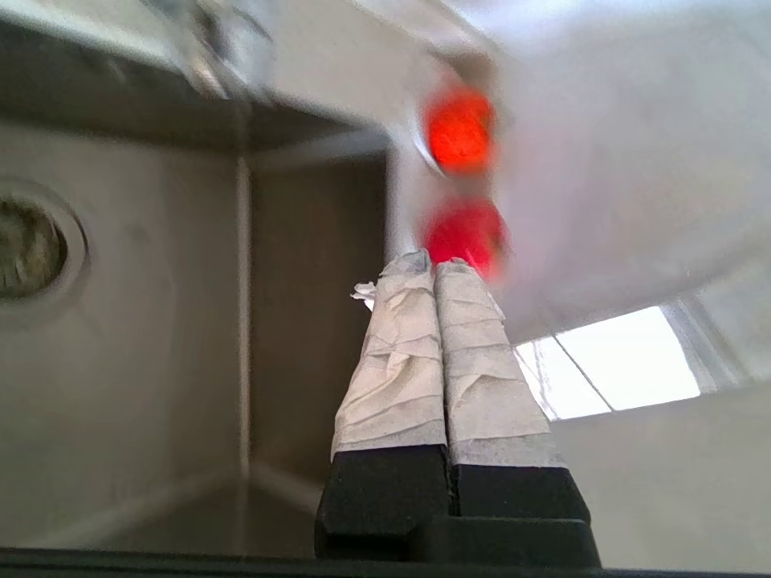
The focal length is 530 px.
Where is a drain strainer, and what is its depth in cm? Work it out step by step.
Location: (6, 243)
Opposite edges: (5, 177), (5, 319)
Size in pixels = 319 − 177 = 142 px
Actual size ≈ 12.1 cm
Distance from the camera = focal length × actual size ÷ size in pixels = 530 × 12.1 ÷ 142 = 45.2 cm
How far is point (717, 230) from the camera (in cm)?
46.7
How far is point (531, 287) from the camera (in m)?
0.571
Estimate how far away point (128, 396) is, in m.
0.532
